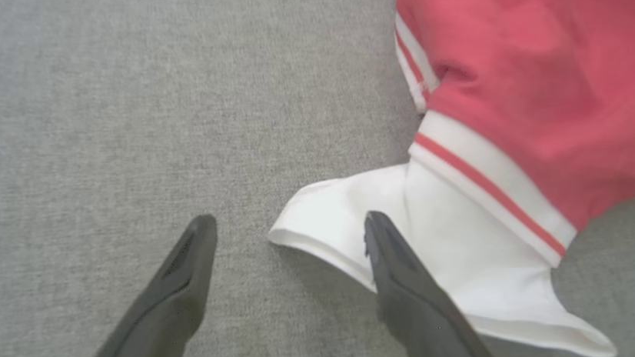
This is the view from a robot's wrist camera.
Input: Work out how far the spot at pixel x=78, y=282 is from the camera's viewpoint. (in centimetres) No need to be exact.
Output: 12
